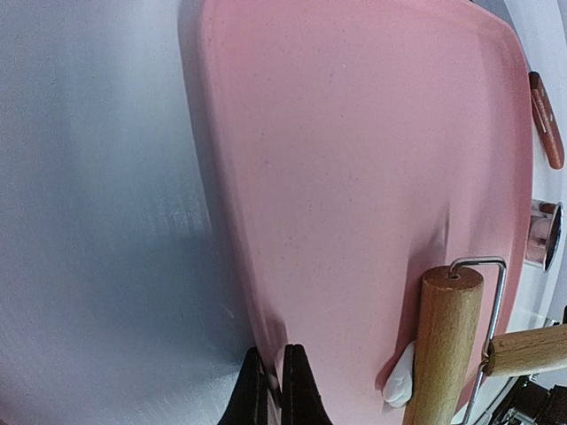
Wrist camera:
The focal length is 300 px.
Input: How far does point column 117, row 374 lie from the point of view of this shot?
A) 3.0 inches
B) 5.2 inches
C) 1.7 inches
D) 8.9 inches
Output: A)
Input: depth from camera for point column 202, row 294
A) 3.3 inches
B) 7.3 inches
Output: A)
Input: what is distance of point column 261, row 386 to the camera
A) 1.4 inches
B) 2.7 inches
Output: B)
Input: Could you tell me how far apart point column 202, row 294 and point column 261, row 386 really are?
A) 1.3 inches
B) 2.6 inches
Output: A)
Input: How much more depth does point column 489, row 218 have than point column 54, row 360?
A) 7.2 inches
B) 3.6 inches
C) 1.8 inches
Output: B)
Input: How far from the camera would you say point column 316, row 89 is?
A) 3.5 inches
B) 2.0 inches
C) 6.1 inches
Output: A)
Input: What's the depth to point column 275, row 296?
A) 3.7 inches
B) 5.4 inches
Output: A)
